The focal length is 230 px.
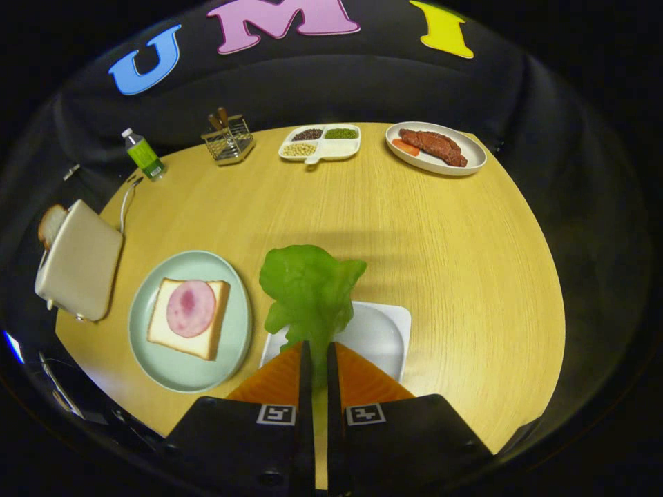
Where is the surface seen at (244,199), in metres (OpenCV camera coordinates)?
(-0.149, -0.099, 0.364)

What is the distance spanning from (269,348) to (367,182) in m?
0.305

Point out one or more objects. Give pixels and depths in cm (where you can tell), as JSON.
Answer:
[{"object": "bread slice", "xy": [165, 328], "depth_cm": 21.7}, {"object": "green plate", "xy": [178, 372], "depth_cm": 19.4}, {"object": "toaster", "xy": [82, 266]}, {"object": "leafy greens", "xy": [309, 290]}, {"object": "white tray", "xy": [382, 331], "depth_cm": 21.2}]

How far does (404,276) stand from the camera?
9.96 inches

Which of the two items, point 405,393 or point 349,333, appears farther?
point 349,333

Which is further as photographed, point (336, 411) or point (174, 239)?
point (174, 239)

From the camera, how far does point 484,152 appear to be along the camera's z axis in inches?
13.24

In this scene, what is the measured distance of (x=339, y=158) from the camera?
0.376 m

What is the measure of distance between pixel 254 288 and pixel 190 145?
677 millimetres

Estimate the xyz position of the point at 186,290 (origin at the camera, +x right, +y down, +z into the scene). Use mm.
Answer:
(-183, 60, 239)

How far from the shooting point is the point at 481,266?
0.808 ft

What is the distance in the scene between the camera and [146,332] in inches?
8.77

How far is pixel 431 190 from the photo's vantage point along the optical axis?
32.7 centimetres

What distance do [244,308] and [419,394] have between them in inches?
8.79

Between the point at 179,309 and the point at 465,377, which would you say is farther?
the point at 179,309

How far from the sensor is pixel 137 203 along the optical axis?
437mm

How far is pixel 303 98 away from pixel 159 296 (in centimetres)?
59.2

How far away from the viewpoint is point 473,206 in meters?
0.303
